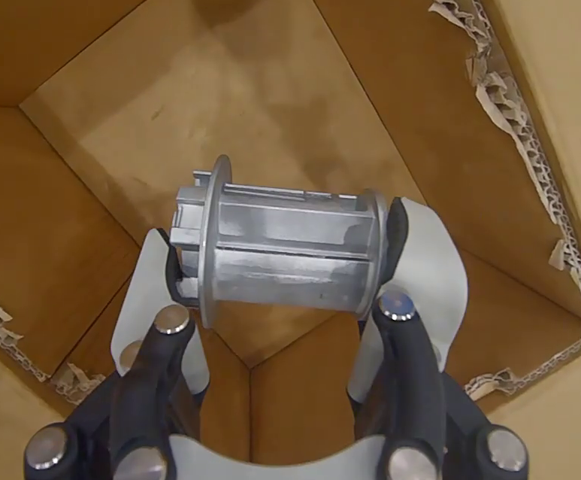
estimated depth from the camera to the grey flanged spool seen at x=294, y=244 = 10.5 cm.
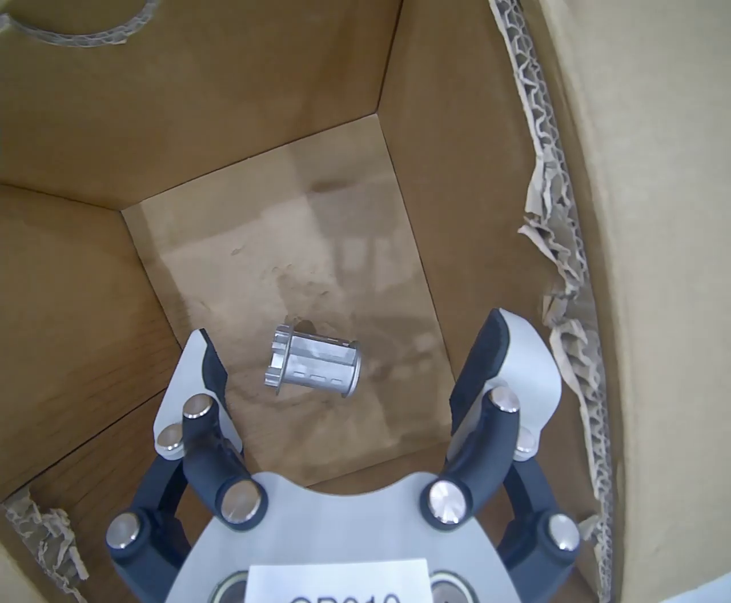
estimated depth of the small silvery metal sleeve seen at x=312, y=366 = 19.5 cm.
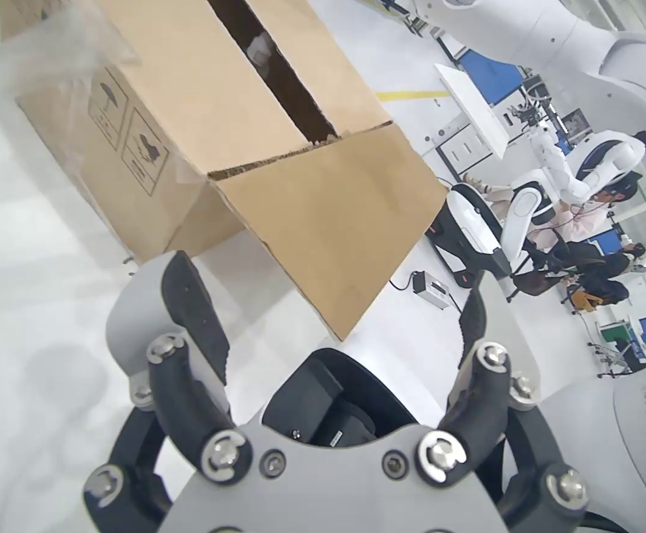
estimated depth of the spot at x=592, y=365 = 359.5 cm.
